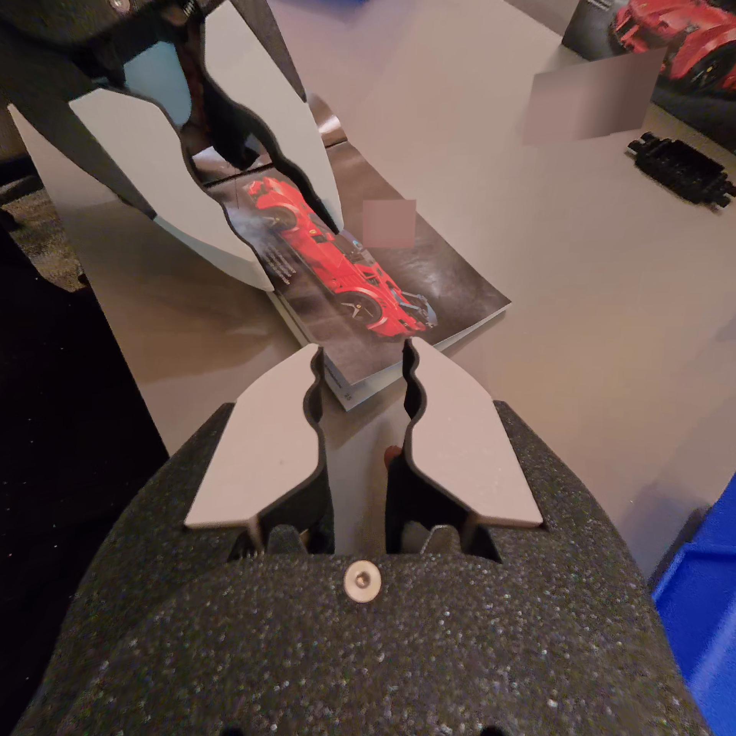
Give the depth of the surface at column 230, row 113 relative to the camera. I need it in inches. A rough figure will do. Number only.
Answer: 5
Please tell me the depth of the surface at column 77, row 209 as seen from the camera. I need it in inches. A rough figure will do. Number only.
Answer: 8
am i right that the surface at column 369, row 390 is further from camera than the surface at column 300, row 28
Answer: No
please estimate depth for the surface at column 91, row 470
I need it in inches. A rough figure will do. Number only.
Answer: 7
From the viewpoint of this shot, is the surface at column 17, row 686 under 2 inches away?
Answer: No
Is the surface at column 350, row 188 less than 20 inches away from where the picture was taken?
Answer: Yes
